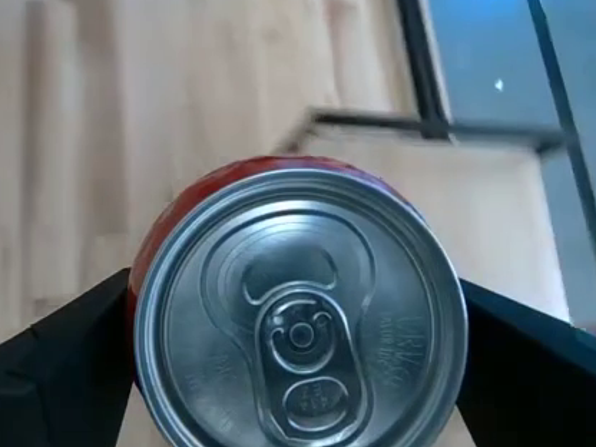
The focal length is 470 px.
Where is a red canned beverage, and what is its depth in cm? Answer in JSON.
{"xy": [301, 321], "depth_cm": 8.0}
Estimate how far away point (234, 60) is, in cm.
47.9
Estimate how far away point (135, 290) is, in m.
0.08
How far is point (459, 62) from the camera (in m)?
1.71
